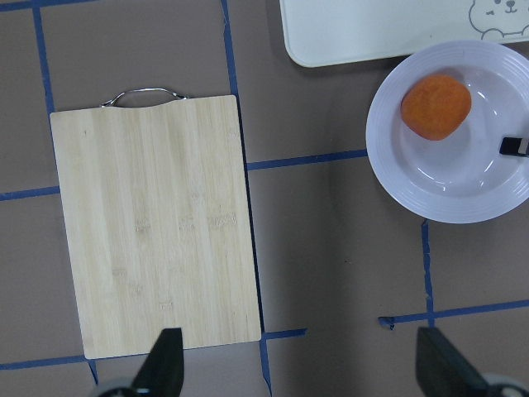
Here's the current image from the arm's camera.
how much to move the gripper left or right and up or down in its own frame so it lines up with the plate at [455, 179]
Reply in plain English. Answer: The in-plane displacement from the gripper axis to the plate at [455, 179] amounts to 0.240 metres to the right and 0.044 metres up.
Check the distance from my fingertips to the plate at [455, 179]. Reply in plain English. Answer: The plate at [455, 179] is located 0.442 metres from the end effector's fingertips.
